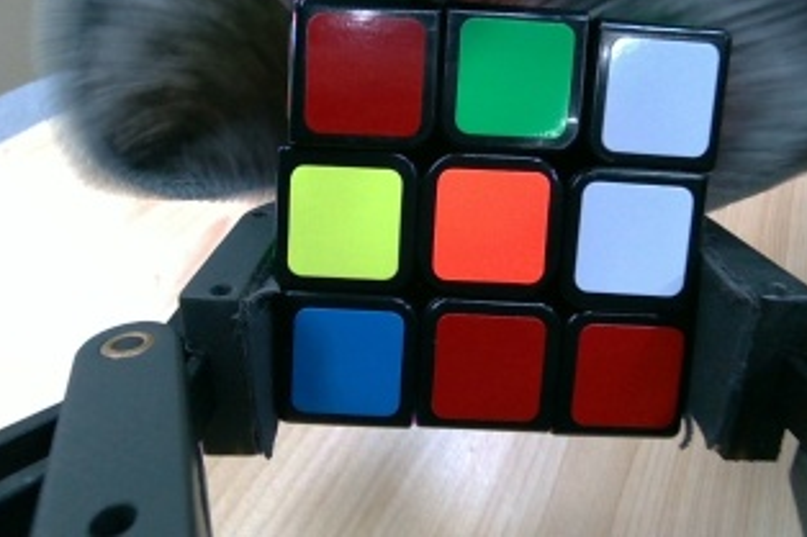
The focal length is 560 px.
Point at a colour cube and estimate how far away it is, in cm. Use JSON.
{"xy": [497, 217], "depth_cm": 8.1}
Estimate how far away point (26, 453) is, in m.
0.066
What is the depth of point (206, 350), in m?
0.074
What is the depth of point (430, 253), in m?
0.082
